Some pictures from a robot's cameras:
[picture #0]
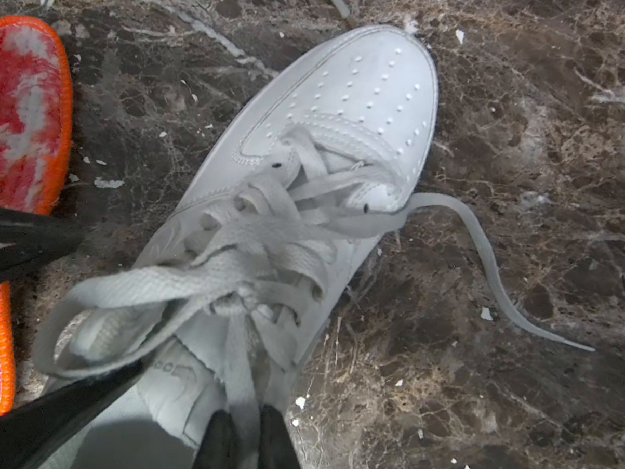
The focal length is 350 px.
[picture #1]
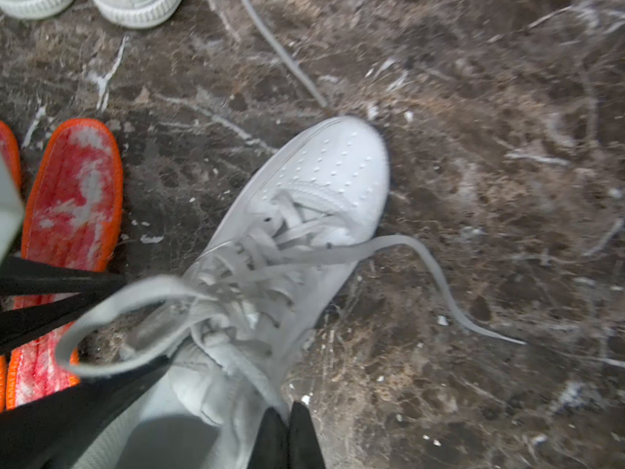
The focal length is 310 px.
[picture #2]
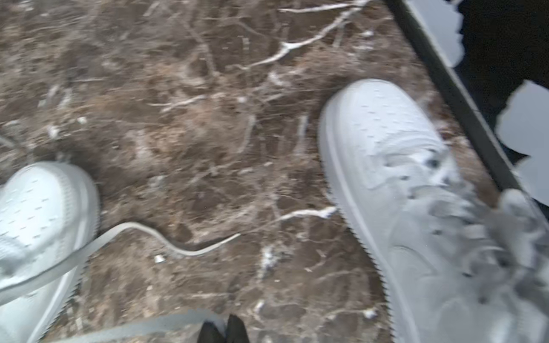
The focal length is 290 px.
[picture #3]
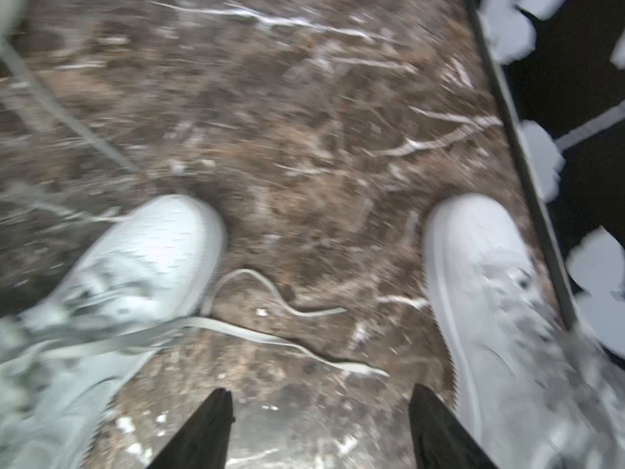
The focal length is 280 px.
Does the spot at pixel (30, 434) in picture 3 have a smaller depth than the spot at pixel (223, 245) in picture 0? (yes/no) no
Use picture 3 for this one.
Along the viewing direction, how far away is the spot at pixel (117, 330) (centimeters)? 18.3 cm
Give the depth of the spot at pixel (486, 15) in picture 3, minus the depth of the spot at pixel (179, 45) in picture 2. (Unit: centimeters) 15.2 cm
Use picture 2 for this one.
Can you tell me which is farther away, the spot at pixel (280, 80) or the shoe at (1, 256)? the spot at pixel (280, 80)
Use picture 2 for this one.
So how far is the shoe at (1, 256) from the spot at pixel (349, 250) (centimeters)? 28.0 cm
